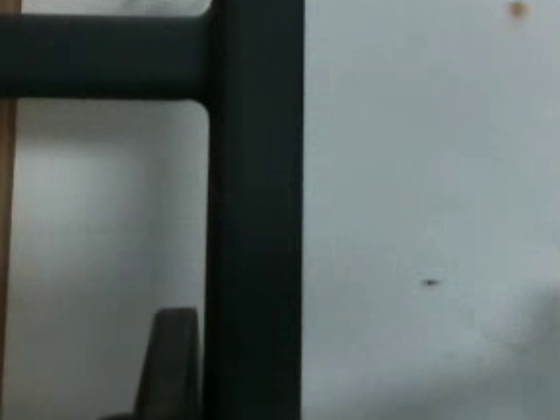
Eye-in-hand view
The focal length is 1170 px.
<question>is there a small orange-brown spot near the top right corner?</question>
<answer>yes, there is</answer>
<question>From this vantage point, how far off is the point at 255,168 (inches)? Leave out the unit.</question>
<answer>6.2</answer>
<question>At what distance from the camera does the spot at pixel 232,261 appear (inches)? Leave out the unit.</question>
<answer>6.1</answer>
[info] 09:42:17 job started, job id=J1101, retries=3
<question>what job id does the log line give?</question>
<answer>J1101</answer>
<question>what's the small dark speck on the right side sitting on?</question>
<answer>the pale grey-white surface</answer>
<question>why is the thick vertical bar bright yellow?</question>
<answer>it isn't yellow, the vertical bar is black or very dark.</answer>
